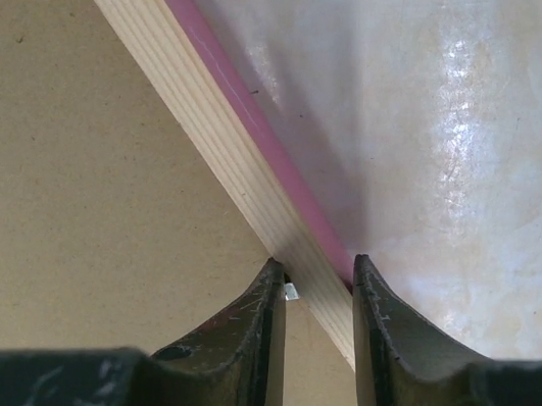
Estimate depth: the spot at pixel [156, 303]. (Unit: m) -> 0.175 meters
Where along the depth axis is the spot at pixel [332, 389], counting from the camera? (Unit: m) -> 0.181 meters
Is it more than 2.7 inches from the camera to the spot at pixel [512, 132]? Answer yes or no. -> yes
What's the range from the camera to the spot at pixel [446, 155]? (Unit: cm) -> 13.5 centimeters
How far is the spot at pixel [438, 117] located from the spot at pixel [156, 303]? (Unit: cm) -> 12.2 centimeters
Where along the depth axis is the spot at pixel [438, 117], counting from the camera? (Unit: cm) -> 13.0 centimeters
